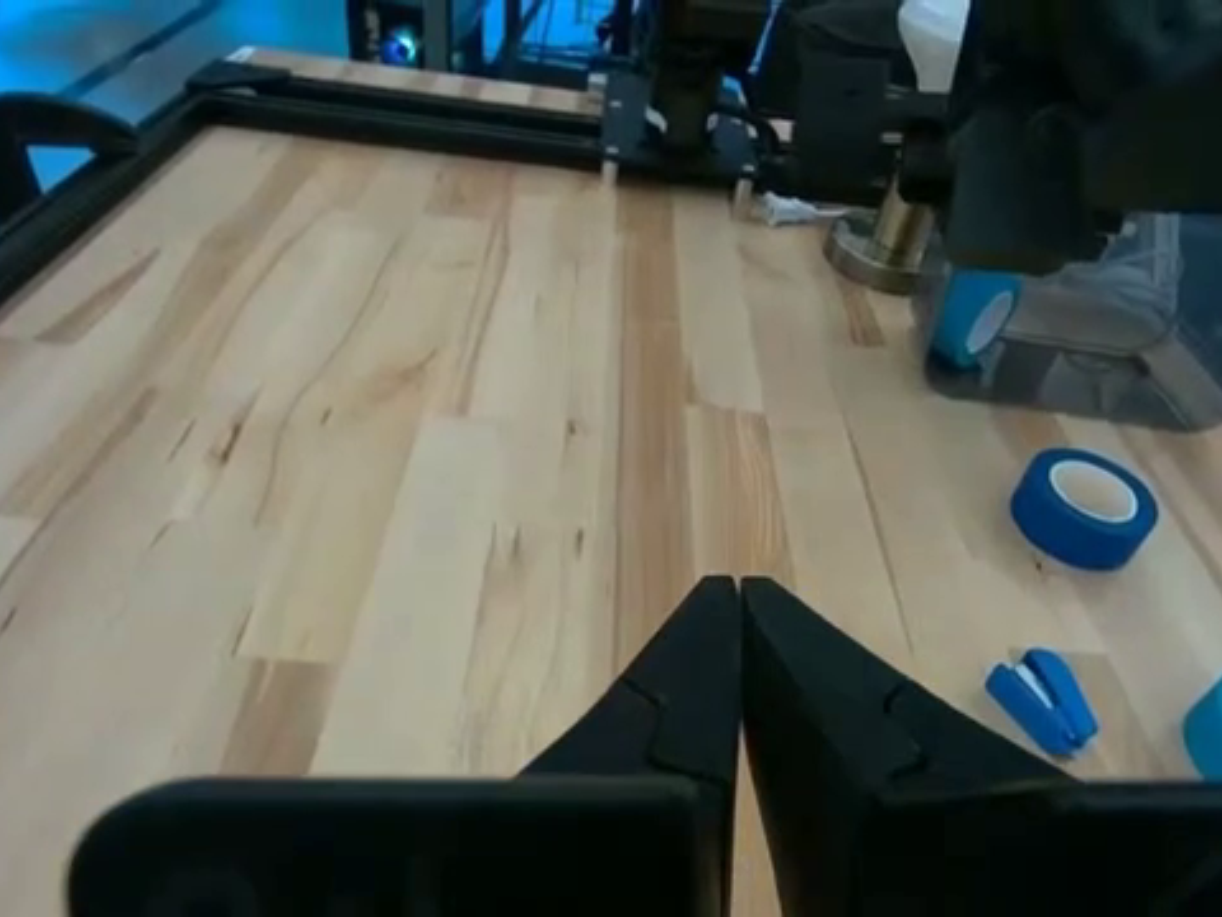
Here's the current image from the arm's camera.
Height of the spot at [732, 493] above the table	0.0 cm.
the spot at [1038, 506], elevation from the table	1.6 cm.
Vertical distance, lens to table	26.3 cm.
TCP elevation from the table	17.9 cm.
